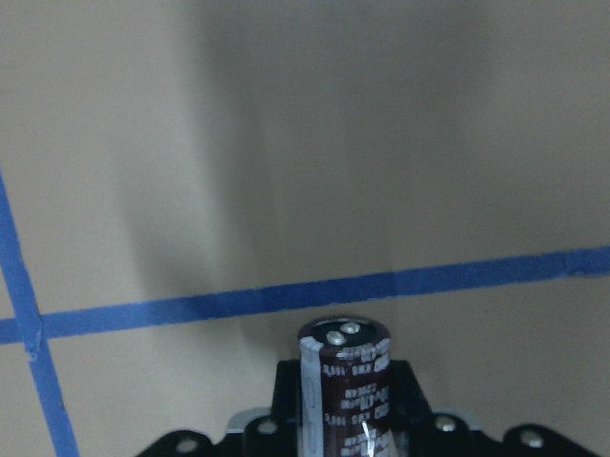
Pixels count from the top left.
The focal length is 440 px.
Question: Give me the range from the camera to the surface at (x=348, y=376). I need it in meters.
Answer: 0.138

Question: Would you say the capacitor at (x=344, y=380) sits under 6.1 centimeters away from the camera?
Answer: No

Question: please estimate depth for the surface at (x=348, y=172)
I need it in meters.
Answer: 0.155

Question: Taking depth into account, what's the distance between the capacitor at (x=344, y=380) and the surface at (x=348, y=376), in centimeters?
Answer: 0.2

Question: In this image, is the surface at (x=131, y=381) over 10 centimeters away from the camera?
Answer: Yes

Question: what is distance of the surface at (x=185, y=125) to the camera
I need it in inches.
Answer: 6.1

